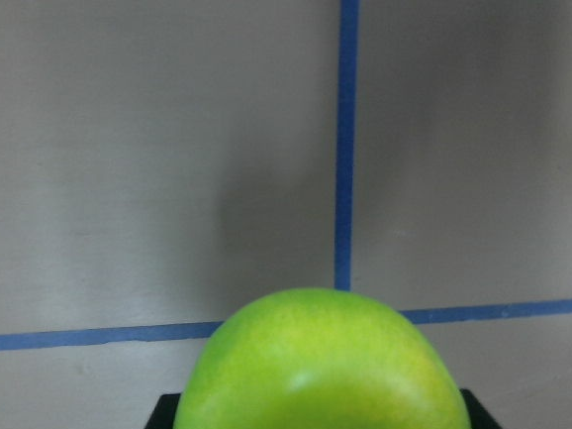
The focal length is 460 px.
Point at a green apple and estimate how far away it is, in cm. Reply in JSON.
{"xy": [317, 381], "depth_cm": 12.8}
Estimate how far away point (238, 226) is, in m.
0.281
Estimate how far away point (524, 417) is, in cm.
34.5
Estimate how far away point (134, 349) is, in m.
0.299
